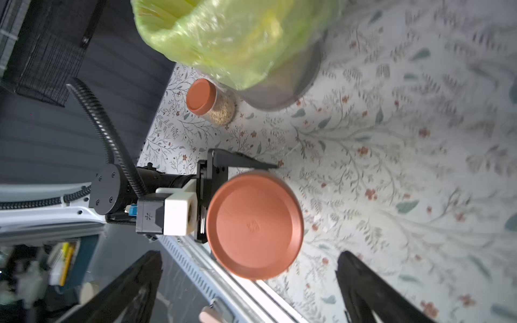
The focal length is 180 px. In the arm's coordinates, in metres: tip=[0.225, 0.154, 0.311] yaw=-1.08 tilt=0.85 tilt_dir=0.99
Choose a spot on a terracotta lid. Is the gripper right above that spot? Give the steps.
Terracotta lid: at (254, 217)
Going straight down, the gripper lands at: (287, 244)
Gap right in the picture ≈ -0.024 m
Gap up in the picture ≈ 0.019 m
Picture right, in the arm's axes = (cos(yaw), sin(yaw)) = (cos(-1.08), sin(-1.08)) = (0.471, -0.882)
Picture up, in the arm's axes = (-sin(yaw), cos(yaw)) = (0.882, 0.471)
Move = gap right * picture right + gap up * picture up = -0.024 * (0.471, -0.882) + 0.019 * (0.882, 0.471) = (0.005, 0.030) m
Goal = tip + move = (0.225, 0.154) + (0.005, 0.030) = (0.230, 0.184) m
Distance to move = sqrt(0.005^2 + 0.030^2) = 0.030 m
Lined up (within 0.02 m)? 0.030 >= 0.02, so no
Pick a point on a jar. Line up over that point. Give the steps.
Jar: at (209, 102)
Going straight down, the gripper lands at: (287, 244)
Gap right in the picture ≈ -0.222 m
Gap up in the picture ≈ 0.251 m
Picture right, in the arm's axes = (cos(yaw), sin(yaw)) = (cos(-1.08), sin(-1.08)) = (0.471, -0.882)
Picture up, in the arm's axes = (-sin(yaw), cos(yaw)) = (0.882, 0.471)
Move = gap right * picture right + gap up * picture up = -0.222 * (0.471, -0.882) + 0.251 * (0.882, 0.471) = (0.117, 0.314) m
Goal = tip + move = (0.225, 0.154) + (0.117, 0.314) = (0.342, 0.468) m
Distance to move = sqrt(0.117^2 + 0.314^2) = 0.335 m
Lined up before the move (within 0.02 m)? 0.335 >= 0.02, so no
